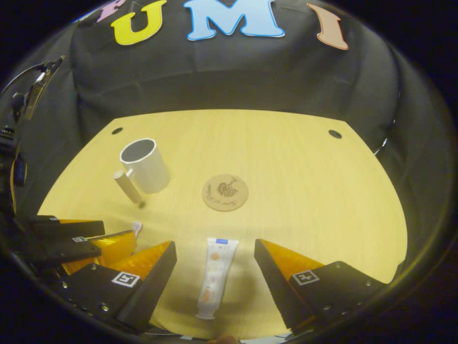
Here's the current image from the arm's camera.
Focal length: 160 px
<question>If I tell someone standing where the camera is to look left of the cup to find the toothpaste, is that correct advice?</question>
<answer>no</answer>
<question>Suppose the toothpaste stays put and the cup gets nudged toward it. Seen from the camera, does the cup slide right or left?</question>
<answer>right</answer>
